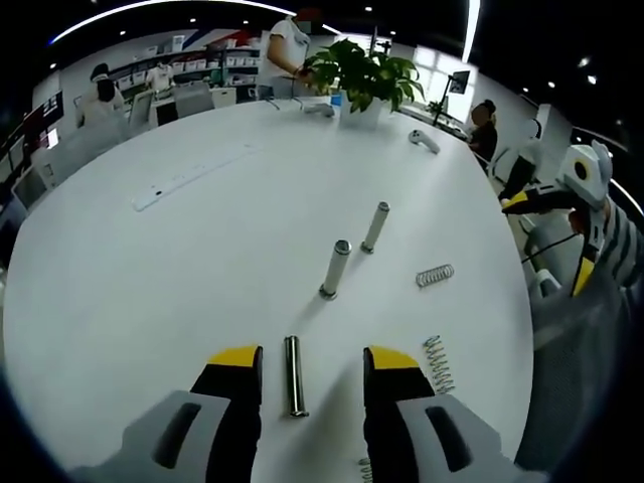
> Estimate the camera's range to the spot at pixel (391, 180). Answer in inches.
Approximately 14.5 in.
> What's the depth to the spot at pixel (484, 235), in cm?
The depth is 29.8 cm.
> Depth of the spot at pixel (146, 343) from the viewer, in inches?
It's roughly 4.7 in from the lens.
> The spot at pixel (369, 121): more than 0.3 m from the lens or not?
Yes.
